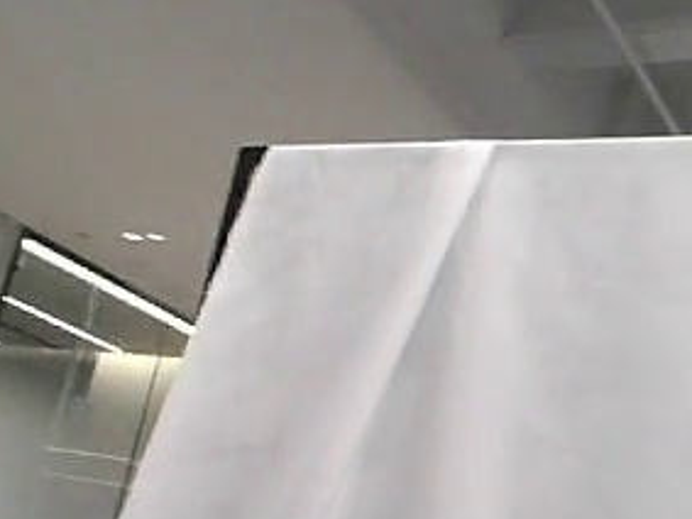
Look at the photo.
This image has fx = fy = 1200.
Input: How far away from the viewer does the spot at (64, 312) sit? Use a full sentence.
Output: Seen from the camera, the spot at (64, 312) lies at a depth of 602cm.
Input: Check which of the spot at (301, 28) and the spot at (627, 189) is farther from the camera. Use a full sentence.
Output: Of the spot at (301, 28) and the spot at (627, 189), the one with the larger depth is the spot at (301, 28).
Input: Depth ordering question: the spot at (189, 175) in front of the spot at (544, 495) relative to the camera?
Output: Nope.
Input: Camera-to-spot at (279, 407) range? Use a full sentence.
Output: Measured from the camera, the spot at (279, 407) is 109cm away.
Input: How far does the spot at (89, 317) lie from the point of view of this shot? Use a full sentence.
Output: Measured from the camera, the spot at (89, 317) is 611cm away.
